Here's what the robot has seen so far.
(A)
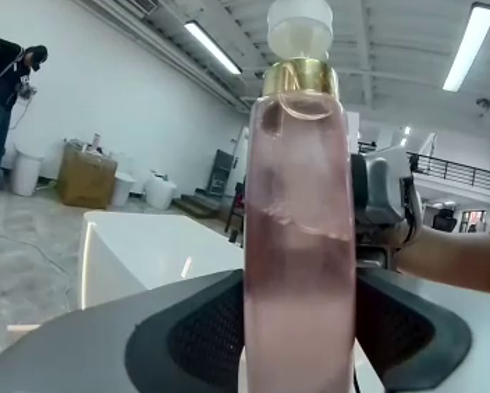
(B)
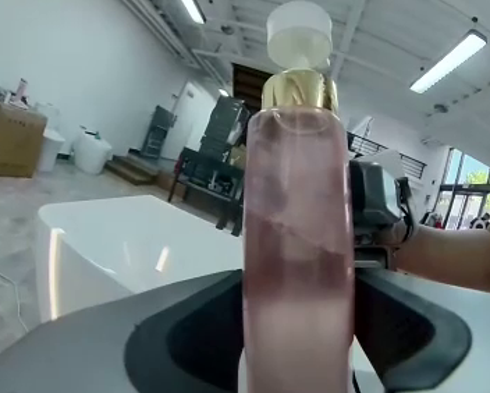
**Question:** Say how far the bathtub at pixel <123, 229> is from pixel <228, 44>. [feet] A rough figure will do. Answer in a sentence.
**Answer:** The distance from the bathtub at pixel <123, 229> to pixel <228, 44> is 12 ft.

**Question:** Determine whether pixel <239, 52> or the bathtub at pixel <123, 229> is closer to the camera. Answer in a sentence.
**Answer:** Comparing pixel <239, 52> and the bathtub at pixel <123, 229>, the smaller distance from the camera belongs to the bathtub at pixel <123, 229>.

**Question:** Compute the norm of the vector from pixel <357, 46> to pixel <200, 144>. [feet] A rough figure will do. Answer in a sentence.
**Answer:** The distance of pixel <357, 46> from pixel <200, 144> is about 10 ft.

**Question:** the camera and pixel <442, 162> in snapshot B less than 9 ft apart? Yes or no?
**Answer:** No

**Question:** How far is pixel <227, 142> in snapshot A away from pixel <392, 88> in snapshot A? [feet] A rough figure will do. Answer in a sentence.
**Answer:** A straight line from pixel <227, 142> in snapshot A to pixel <392, 88> in snapshot A would be 13 ft long.

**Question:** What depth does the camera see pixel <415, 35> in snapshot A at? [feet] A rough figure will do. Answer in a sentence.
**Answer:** Pixel <415, 35> in snapshot A appears at a camera distance of 4 ft.

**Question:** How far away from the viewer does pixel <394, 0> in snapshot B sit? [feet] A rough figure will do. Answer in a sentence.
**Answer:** The camera is separated from pixel <394, 0> in snapshot B by 4 ft.

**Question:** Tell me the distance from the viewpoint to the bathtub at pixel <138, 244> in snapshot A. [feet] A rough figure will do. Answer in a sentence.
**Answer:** The camera is separated from the bathtub at pixel <138, 244> in snapshot A by 3 ft.

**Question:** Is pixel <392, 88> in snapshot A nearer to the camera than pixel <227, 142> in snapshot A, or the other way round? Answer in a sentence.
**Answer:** From the camera's viewpoint, the closer of pixel <227, 142> in snapshot A and pixel <392, 88> in snapshot A is pixel <392, 88> in snapshot A.

